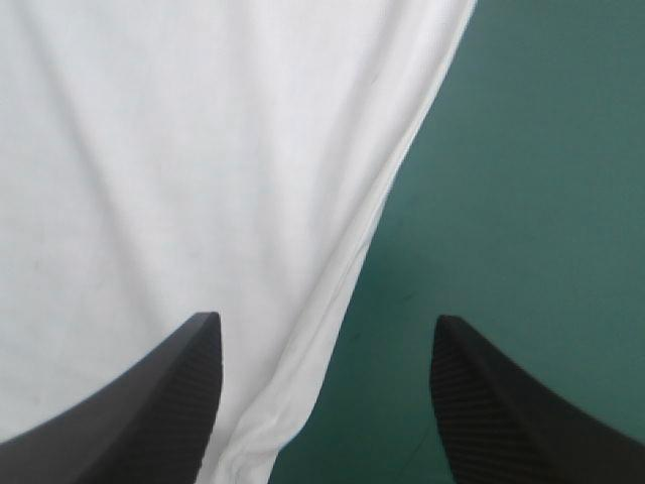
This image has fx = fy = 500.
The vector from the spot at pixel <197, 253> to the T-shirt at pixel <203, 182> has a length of 1.4 in.
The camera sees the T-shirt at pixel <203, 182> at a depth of 9.6 in.
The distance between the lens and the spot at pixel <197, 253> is 9.7 in.
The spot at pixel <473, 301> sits 9.8 in from the camera.
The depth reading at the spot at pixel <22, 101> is 9.8 in.
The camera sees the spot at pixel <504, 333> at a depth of 9.8 in.
